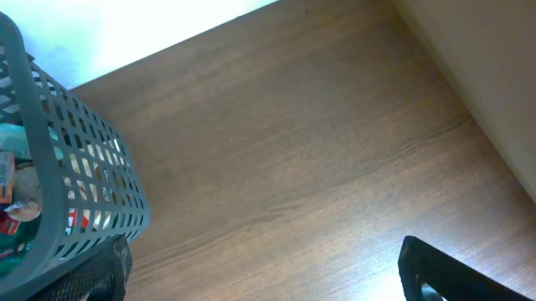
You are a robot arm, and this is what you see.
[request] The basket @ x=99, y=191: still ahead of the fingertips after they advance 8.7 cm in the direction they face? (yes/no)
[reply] yes
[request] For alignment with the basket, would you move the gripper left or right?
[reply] left
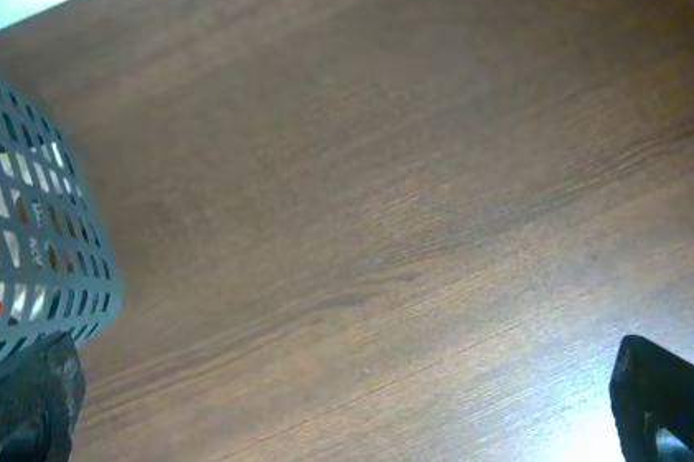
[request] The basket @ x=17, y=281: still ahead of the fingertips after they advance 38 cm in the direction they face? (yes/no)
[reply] no
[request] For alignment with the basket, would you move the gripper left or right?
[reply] left
